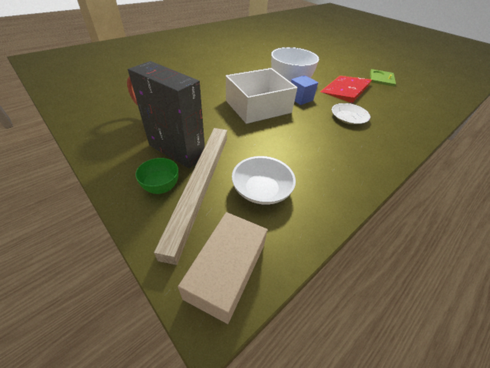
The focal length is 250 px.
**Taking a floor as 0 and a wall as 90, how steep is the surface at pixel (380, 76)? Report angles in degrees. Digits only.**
5

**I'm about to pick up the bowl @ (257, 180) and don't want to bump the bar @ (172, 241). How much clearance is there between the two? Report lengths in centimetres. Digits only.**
3.9

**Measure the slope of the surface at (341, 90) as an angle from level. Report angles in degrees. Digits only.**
10

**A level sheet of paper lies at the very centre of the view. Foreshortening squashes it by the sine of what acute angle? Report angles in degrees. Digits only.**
47

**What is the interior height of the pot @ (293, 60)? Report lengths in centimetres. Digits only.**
6.9

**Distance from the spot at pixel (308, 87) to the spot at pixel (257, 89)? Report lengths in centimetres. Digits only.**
12.9

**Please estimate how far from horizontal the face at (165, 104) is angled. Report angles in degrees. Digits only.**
90

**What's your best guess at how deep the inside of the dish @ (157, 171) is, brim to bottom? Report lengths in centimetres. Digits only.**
2.4

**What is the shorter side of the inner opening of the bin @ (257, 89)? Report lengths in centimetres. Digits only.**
10.7

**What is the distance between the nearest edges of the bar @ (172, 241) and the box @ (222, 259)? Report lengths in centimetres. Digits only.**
3.1

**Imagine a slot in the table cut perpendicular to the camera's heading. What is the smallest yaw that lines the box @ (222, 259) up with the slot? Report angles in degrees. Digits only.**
65

